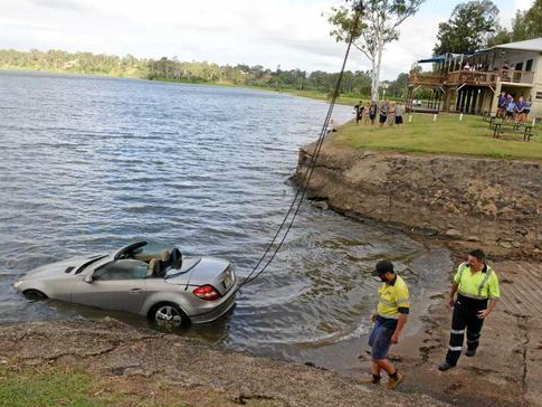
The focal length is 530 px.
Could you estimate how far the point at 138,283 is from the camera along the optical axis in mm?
10755

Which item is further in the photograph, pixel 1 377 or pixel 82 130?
pixel 82 130

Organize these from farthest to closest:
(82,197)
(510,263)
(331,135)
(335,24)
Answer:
(335,24) → (331,135) → (82,197) → (510,263)

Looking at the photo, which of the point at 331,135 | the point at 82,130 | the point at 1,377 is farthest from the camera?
the point at 82,130

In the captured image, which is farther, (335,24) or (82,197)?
(335,24)

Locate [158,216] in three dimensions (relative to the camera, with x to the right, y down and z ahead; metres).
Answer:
(-4.30, 0.49, 20.11)

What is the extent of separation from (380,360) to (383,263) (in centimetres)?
166

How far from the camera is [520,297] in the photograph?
40.9ft

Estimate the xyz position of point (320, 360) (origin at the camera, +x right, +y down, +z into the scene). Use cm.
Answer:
(91, 291, 984)

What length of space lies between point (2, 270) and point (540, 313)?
42.7ft

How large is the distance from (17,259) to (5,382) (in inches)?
336

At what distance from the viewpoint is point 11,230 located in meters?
17.1

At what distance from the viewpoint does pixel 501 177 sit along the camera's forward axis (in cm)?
1942

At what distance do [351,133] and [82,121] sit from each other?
112 feet

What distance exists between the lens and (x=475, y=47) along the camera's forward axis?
256 ft

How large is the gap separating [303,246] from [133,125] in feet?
135

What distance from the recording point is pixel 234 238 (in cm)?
1790

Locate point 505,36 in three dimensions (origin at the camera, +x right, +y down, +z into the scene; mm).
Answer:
(34829, -24806, 79545)

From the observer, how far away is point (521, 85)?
37.3m

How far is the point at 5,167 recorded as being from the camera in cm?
2737

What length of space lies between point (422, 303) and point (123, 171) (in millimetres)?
20329

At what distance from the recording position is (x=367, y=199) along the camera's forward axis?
20854mm
